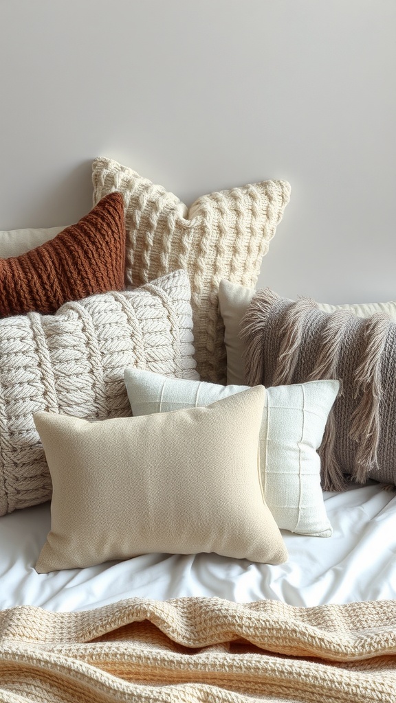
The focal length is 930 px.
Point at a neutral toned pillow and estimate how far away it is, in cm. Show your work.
Location: (157, 485)
Opposite edges: (53, 493), (258, 478)
Size in pixels = sqrt((258 - 53)**2 + (493 - 478)**2) = 206 px
Physical size ~ 41.0 cm
Distance from the camera = focal length * physical size / size in pixels = 930 * 41.0 / 206 = 185.1 cm
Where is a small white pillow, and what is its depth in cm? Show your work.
Location: (276, 438)
Opposite edges: (126, 369), (331, 528)
Size in pixels = sqrt((331 - 126)**2 + (528 - 369)**2) = 259 px
Physical size ~ 55.3 cm
Distance from the camera = focal length * physical size / size in pixels = 930 * 55.3 / 259 = 198.6 cm
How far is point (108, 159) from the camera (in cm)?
229.8
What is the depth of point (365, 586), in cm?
182.6
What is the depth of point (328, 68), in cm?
225.9
